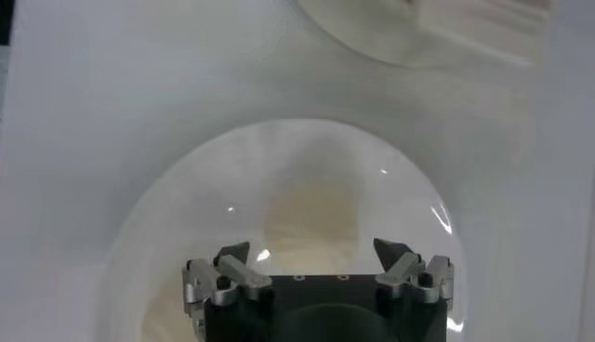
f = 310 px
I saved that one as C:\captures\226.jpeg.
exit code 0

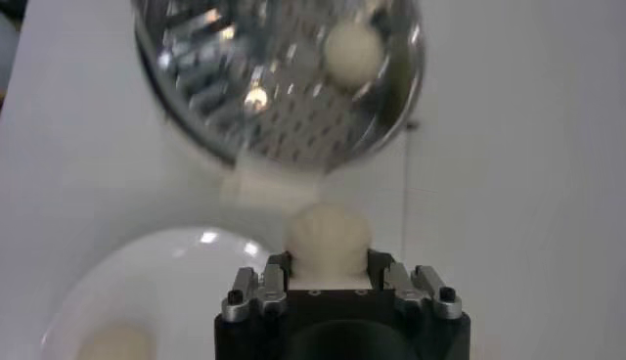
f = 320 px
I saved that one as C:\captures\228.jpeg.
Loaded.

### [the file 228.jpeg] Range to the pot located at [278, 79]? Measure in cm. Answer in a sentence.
The pot located at [278, 79] sits about 36.2 centimeters away.

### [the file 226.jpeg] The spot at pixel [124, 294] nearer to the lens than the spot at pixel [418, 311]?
No

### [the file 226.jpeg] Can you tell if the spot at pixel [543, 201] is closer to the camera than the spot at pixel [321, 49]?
No

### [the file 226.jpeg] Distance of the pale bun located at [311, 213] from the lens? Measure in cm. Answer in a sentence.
The camera is 26.8 centimeters from the pale bun located at [311, 213].

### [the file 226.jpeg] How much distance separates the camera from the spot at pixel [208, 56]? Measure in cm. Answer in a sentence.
The camera is 25.1 centimeters from the spot at pixel [208, 56].

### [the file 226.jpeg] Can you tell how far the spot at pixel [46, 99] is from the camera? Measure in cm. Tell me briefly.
Looks like 22.3 centimeters.

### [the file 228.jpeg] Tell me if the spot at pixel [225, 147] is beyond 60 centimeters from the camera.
No

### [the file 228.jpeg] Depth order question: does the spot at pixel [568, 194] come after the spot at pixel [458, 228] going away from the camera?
Yes

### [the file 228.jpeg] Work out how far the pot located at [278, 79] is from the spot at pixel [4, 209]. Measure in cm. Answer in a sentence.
That's roughly 34.7 centimeters.

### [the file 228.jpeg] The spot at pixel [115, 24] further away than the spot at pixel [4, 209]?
Yes

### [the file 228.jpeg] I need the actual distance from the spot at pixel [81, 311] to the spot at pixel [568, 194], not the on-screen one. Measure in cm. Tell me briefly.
Looks like 96.4 centimeters.

